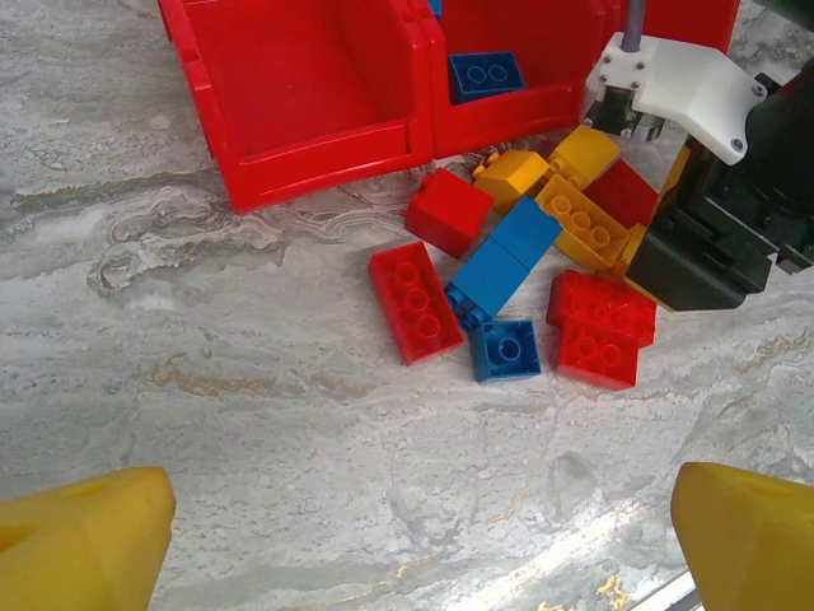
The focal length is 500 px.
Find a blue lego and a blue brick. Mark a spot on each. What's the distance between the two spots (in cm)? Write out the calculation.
Blue lego: at (504, 344), depth ≈ 28.6 cm
Blue brick: at (527, 232), depth ≈ 29.5 cm
Offset across the image ≈ 6.7 cm
Depth offset = 29.5 - 28.6 = 0.9 cm
Total distance = √(offset across the image² + depth offset²) = √(6.7² + 0.9²) = 6.8 cm
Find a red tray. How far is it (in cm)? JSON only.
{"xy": [321, 94], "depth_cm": 32.7}
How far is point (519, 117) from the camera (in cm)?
31.2
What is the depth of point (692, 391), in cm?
32.2
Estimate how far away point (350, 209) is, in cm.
30.9
